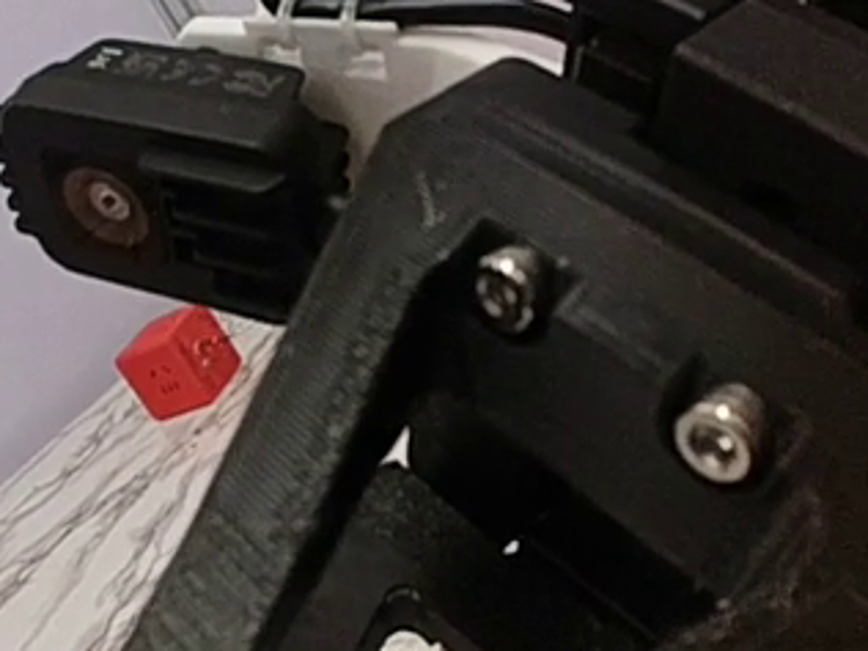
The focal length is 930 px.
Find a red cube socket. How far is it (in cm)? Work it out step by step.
Pixel: (182, 355)
Edges: (136, 395), (223, 333)
Apparent span = √((223 − 136)² + (395 − 333)²) = 107 px
Actual span ≈ 8.0 cm
Distance from the camera = focal length × actual span / apparent span = 930 × 8.0 / 107 = 69.5 cm
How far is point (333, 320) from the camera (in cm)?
7.4
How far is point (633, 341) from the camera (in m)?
0.068
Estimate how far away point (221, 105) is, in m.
0.126
